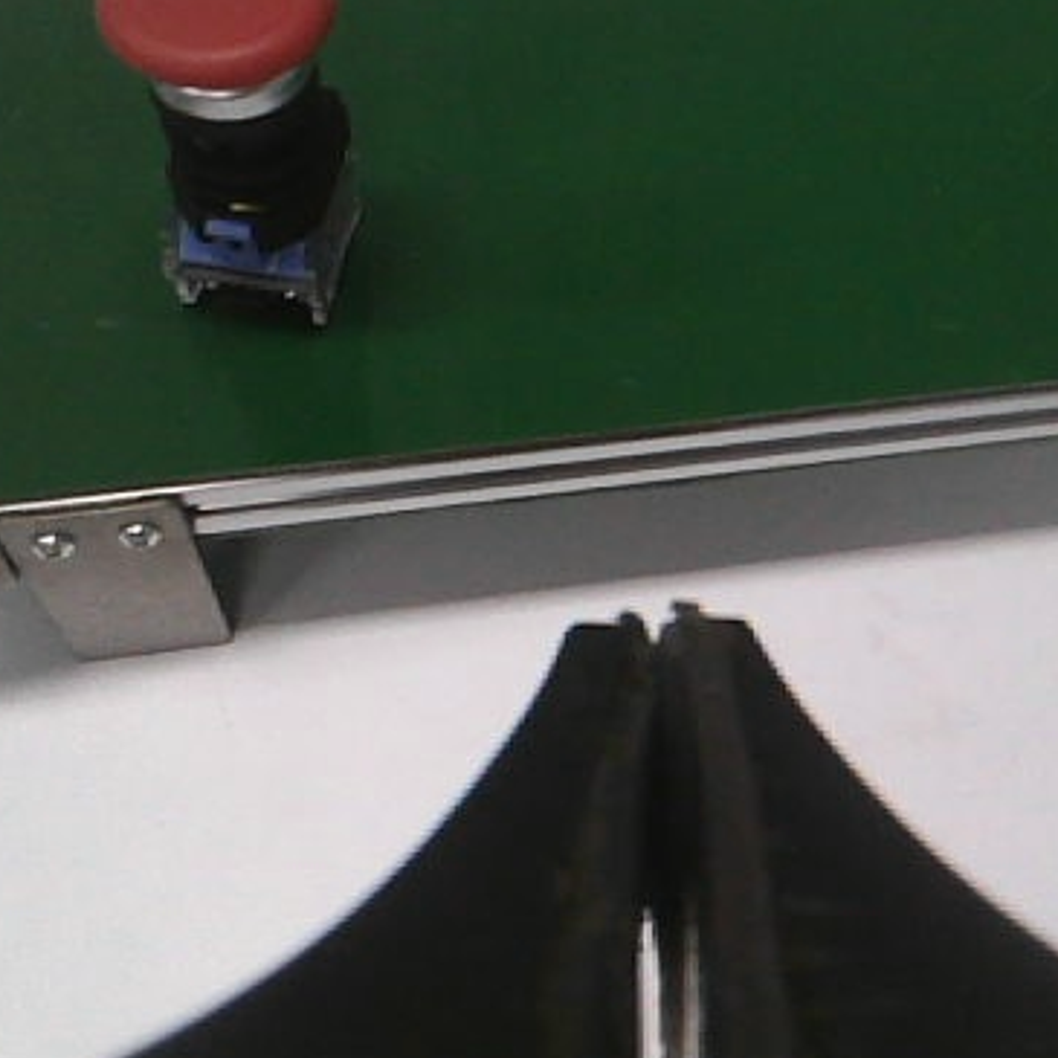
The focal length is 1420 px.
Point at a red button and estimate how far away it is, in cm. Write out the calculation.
Pixel: (218, 1)
Opposite edges: (97, 4), (334, 4)
Size in pixels = 334 − 97 = 237 px
Actual size ≈ 3.8 cm
Depth = focal length × actual size / size in pixels = 1420 × 3.8 / 237 = 22.8 cm
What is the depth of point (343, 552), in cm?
34.4
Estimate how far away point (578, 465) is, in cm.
29.1
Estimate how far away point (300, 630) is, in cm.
33.2
